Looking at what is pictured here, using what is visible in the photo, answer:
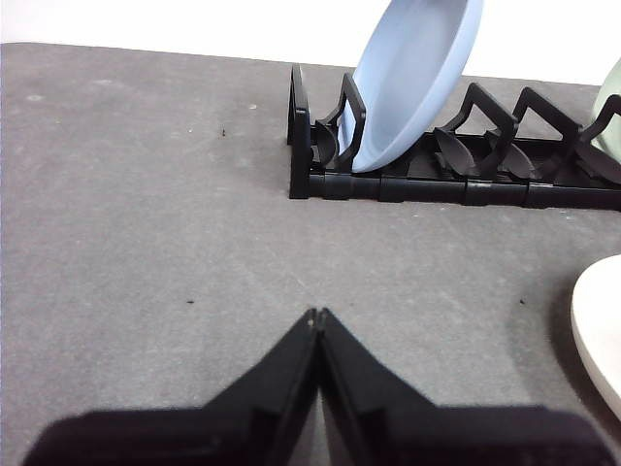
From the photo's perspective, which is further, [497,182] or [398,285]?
[497,182]

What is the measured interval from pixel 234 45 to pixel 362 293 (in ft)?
1.716

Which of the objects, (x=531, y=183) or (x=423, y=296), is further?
(x=531, y=183)

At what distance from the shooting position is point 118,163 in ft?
1.287

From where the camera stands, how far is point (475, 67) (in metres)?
0.741

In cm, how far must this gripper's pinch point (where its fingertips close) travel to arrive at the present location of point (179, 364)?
14.1

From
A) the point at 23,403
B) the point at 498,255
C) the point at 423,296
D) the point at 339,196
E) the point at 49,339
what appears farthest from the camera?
the point at 339,196

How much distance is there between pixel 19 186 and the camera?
1.145 feet

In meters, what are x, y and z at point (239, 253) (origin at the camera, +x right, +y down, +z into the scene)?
(-0.056, 0.014, 0.313)

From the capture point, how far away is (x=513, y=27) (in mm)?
706

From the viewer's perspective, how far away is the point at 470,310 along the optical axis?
29.3 cm

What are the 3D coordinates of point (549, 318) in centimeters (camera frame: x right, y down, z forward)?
(15.4, 5.7, 29.4)

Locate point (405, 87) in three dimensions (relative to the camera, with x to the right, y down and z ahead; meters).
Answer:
(0.079, -0.132, 0.399)

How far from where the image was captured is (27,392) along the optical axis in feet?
0.705

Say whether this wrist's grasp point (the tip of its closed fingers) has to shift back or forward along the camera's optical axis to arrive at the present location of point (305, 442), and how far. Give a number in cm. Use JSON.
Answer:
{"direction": "back", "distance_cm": 2.3}

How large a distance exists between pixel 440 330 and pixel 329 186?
159 millimetres

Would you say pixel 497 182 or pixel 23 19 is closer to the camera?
pixel 497 182

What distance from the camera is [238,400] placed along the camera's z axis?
8.0 cm

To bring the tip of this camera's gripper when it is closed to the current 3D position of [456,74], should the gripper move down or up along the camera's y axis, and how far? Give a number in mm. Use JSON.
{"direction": "up", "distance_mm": 139}

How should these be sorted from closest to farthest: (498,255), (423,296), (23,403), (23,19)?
1. (23,403)
2. (423,296)
3. (498,255)
4. (23,19)

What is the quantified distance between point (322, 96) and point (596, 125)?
0.319m

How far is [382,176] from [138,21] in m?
0.481

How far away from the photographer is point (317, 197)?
0.385m

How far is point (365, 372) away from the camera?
90 mm

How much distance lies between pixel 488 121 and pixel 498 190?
0.217 m

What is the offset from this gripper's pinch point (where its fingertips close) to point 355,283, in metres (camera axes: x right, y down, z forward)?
(0.025, 0.005, 0.178)

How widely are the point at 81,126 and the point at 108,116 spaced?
0.034 metres
